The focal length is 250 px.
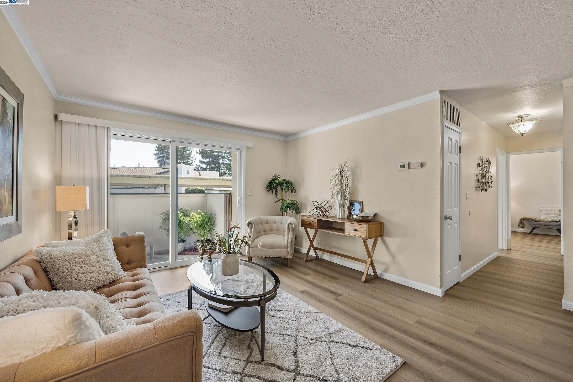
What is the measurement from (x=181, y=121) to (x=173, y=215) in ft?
4.98

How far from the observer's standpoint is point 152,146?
12.8ft

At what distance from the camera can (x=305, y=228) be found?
440 centimetres

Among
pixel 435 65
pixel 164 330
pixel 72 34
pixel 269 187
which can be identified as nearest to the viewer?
pixel 164 330

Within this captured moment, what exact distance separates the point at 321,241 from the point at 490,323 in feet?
8.63

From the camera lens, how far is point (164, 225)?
158 inches

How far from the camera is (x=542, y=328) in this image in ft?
7.59

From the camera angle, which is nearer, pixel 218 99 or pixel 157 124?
pixel 218 99

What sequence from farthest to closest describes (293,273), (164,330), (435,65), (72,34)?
(293,273) > (435,65) > (72,34) > (164,330)

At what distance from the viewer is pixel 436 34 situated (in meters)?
1.89

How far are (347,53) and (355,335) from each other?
2419 millimetres

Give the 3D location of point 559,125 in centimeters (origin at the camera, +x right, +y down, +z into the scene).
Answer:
(475, -113, 441)

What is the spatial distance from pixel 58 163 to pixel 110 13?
2.31 metres

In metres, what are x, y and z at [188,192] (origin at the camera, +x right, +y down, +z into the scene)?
(-1.63, 0.03, 4.20)

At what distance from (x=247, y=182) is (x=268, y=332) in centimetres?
303

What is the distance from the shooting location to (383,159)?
12.0 ft

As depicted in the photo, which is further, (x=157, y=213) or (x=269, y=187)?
(x=269, y=187)

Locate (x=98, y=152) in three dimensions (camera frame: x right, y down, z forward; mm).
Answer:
(-2480, -507, 3340)

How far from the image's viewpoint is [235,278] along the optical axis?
2361 mm

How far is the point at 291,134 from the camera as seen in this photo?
530cm

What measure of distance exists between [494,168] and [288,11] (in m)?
4.88

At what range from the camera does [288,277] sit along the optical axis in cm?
364

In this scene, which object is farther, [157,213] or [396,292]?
[157,213]
